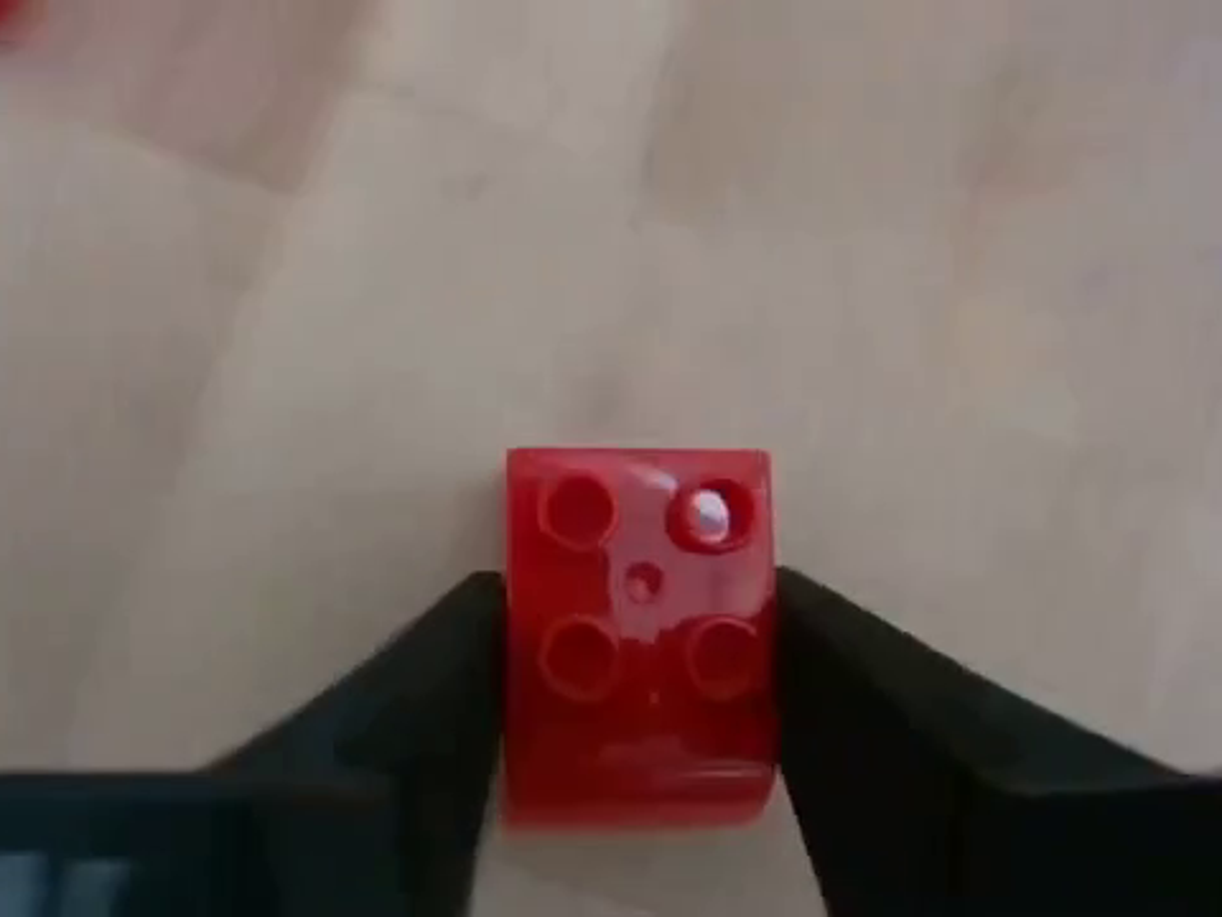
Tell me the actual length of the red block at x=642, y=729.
4.1 cm

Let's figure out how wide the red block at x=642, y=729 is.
3.0 cm

